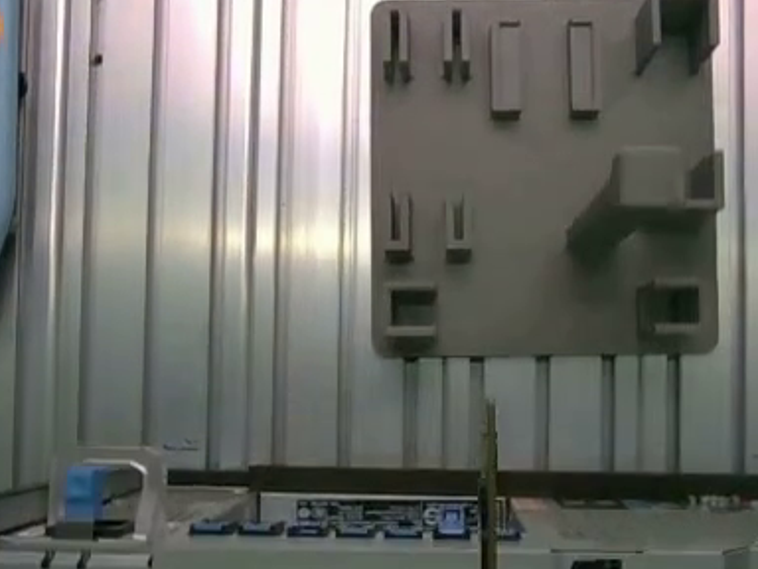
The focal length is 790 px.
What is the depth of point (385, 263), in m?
0.47
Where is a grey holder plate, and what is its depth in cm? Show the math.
Position in the image: (549, 164)
Edges: (544, 0), (548, 354)
Size in pixels = √((548 - 544)² + (354 - 0)²) = 354 px
Actual size ≈ 21.5 cm
Depth = focal length · actual size / size in pixels = 790 · 21.5 / 354 = 48.0 cm
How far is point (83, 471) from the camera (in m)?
0.31
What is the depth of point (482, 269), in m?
0.47
